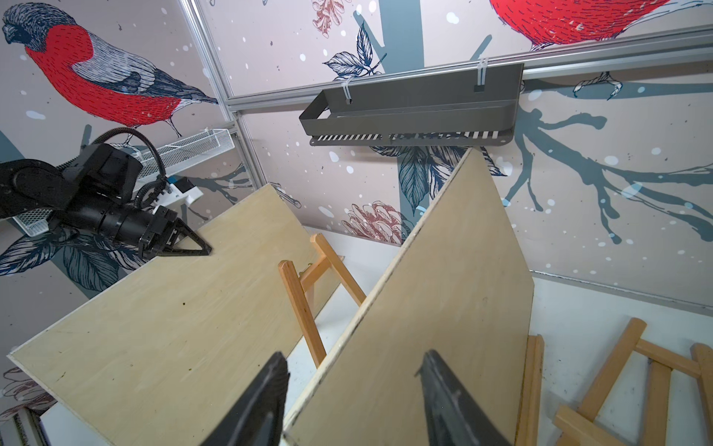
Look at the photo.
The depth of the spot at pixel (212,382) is 43.0 cm.
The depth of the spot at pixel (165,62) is 67.3 cm.
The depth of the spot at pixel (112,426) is 34.3 cm.
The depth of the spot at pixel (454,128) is 39.1 cm.
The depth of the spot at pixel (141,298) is 39.7 cm.
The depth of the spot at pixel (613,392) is 38.3 cm.
